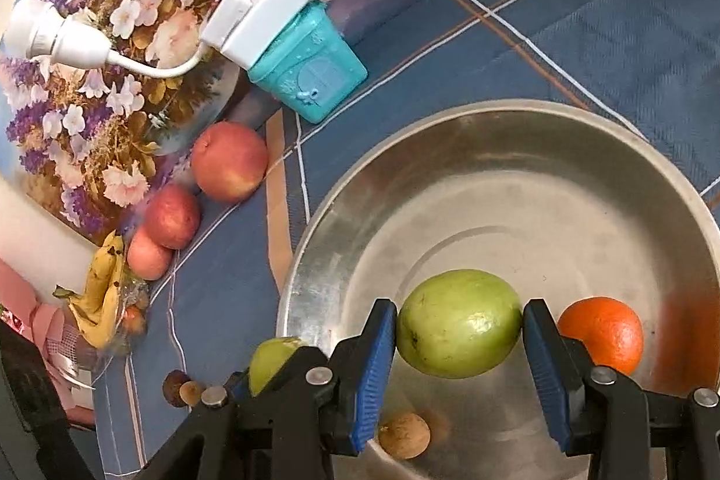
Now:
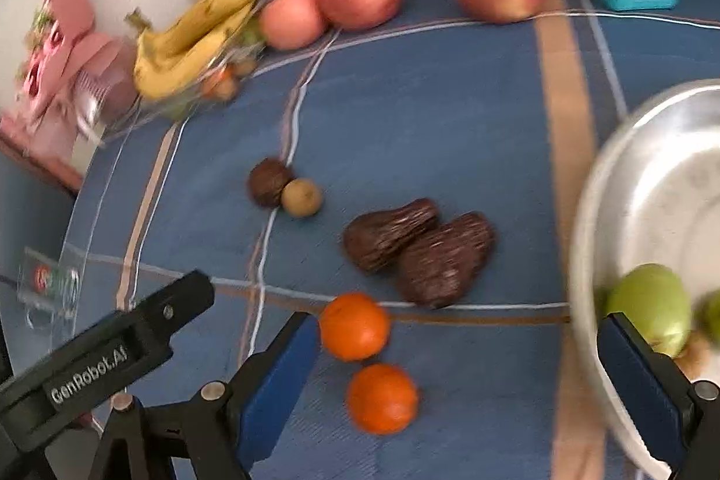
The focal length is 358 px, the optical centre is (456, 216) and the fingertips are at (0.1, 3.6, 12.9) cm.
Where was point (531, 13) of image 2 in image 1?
[258, 178]
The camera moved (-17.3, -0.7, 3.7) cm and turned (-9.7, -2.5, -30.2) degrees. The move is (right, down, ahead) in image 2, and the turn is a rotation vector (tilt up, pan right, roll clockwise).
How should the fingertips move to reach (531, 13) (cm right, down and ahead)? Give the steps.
In image 1: (258, 178)
Lens distortion: too large to triangulate
Depth: about 24.3 cm
Right of the camera: about 5.8 cm
Down from the camera: about -15.8 cm
From the fingertips = (right, down, depth) - fingertips = (5.8, -15.8, 24.3) - (0.1, 3.6, 12.9) = (5.7, -19.4, 11.4) cm
Between the fingers? no
